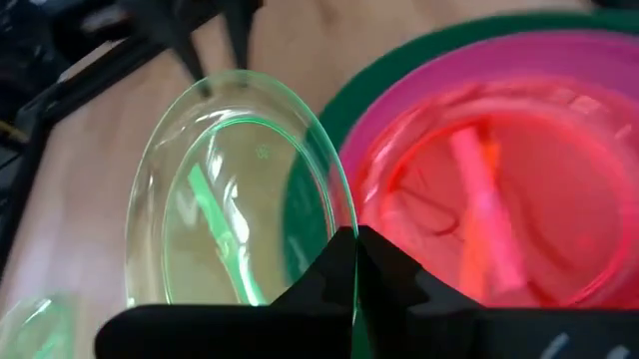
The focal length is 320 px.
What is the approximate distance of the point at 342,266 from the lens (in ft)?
0.243

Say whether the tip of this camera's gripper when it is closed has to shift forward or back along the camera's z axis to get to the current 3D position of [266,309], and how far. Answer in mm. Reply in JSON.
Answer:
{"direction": "back", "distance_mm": 74}

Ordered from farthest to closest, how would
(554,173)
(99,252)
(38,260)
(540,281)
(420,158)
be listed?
1. (38,260)
2. (99,252)
3. (420,158)
4. (554,173)
5. (540,281)

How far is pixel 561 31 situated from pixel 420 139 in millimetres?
106

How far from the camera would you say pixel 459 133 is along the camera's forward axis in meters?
0.209

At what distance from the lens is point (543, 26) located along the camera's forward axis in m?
0.205

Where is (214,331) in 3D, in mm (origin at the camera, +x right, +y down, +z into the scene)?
(-12, 16, 35)

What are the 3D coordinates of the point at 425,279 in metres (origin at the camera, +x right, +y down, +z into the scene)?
(0.022, 0.021, 0.068)

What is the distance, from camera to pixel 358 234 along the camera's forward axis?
9.9 cm

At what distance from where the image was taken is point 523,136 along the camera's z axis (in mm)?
194

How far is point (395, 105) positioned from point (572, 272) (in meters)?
0.138

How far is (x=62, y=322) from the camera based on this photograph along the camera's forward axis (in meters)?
0.340

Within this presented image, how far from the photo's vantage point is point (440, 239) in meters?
0.187

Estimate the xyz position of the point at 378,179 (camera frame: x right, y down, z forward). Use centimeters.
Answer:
(3.7, -0.2, 21.4)

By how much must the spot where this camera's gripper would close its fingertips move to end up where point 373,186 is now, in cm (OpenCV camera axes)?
(2.4, -1.6, 10.3)

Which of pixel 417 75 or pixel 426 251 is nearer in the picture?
pixel 426 251

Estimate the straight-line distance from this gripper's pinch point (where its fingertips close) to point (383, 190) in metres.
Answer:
0.107

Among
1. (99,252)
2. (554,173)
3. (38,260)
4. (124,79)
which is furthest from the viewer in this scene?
(124,79)

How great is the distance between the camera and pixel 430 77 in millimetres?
221

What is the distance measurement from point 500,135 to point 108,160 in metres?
0.475

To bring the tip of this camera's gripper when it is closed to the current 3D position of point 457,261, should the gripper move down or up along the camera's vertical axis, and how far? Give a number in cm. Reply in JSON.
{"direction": "down", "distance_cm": 2.5}

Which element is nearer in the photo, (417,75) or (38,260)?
(417,75)

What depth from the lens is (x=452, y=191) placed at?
0.196 metres

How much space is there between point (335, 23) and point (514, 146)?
0.810 feet

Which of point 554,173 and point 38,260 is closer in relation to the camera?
point 554,173

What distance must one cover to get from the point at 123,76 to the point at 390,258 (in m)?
0.611

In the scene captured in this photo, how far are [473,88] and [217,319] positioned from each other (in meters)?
0.222
